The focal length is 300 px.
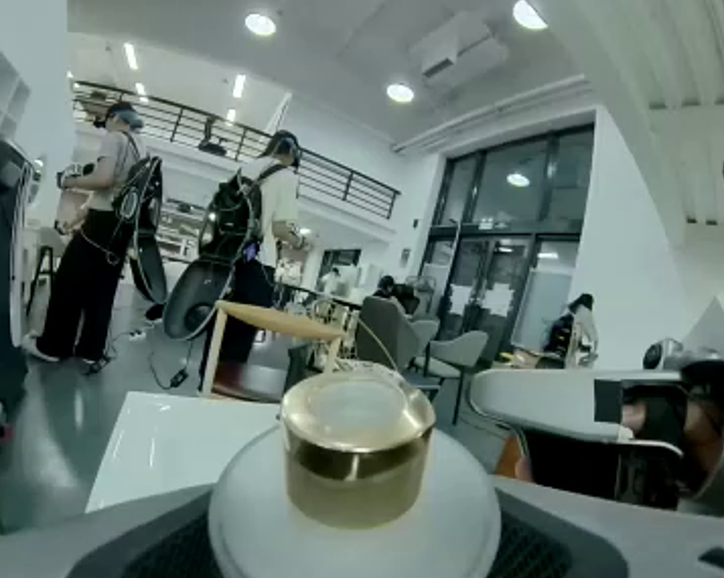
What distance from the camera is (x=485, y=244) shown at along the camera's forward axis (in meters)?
5.426

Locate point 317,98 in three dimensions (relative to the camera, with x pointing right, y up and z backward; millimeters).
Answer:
(-890, 3976, -5947)

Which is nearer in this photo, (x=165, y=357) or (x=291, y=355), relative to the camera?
(x=291, y=355)

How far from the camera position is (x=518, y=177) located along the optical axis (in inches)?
203.72

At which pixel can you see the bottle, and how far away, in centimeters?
(353, 524), 6.1 centimeters

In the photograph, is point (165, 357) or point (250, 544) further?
point (165, 357)

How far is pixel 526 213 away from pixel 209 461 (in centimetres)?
560.6

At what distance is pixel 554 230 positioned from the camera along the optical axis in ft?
14.138

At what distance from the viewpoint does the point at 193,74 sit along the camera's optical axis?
4903 mm

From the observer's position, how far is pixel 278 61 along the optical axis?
5275mm

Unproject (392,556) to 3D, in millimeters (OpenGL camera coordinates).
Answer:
(8, -64, -57)

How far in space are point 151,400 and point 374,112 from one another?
23.295ft

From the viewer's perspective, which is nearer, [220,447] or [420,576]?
[420,576]

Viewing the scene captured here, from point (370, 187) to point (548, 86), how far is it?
394.3 centimetres

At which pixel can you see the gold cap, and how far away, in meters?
[359,443], 0.060 meters

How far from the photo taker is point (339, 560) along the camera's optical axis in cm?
5.5

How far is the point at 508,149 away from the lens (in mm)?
5483

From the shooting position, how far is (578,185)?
13.657 feet

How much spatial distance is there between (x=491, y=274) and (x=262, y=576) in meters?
5.614
